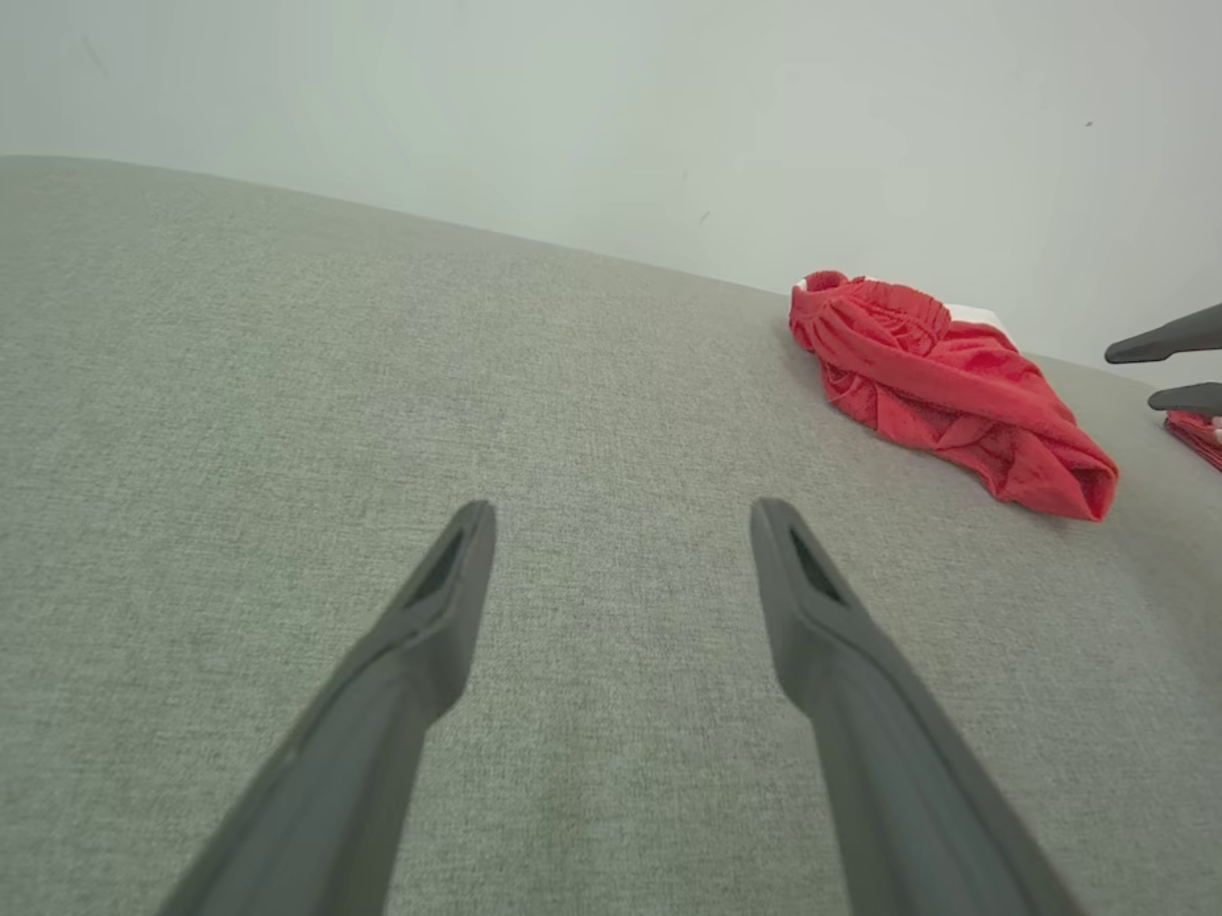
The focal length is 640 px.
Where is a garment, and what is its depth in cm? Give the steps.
Position in the image: (945, 396)
Edges: (791, 302), (1118, 478)
Span in the image = sqrt((1118 - 791)^2 + (478 - 302)^2) = 371 px
True span ≈ 17.9 cm
Distance from the camera = focal length * true span / span in the image = 640 * 17.9 / 371 = 30.9 cm
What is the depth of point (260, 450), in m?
0.204
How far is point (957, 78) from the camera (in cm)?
60.6
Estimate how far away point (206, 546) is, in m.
0.177
